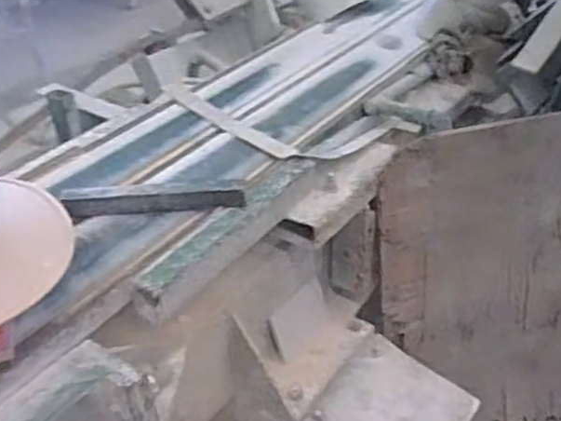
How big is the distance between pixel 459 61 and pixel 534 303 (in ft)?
1.701

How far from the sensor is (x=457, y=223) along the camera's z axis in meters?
1.260

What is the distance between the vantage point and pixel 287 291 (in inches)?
47.55

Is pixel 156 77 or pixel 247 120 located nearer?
pixel 247 120

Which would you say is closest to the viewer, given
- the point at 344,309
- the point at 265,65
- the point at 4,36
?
the point at 344,309

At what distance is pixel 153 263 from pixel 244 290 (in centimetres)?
23.1

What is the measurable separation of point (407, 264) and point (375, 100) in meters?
0.311

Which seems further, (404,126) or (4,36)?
(4,36)

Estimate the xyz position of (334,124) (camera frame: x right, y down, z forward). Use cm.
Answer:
(9.6, -15.2, 121.0)

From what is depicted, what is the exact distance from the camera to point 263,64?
4.803 ft

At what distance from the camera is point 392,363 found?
1246 millimetres

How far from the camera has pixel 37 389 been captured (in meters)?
0.797

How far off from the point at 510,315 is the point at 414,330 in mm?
213

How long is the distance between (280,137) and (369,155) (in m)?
0.161

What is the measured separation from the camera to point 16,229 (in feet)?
2.631

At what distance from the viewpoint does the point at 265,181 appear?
1058 millimetres

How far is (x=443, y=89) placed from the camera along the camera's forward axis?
1.393 meters

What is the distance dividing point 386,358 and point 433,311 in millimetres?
152

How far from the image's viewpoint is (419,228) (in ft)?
4.077

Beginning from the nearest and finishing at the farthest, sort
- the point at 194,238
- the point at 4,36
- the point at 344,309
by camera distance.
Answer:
the point at 194,238 → the point at 344,309 → the point at 4,36

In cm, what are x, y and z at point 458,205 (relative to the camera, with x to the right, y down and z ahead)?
(32.6, -0.9, 124.4)

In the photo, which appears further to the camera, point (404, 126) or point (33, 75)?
point (33, 75)

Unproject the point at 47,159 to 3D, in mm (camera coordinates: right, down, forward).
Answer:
(-385, -84, 1158)
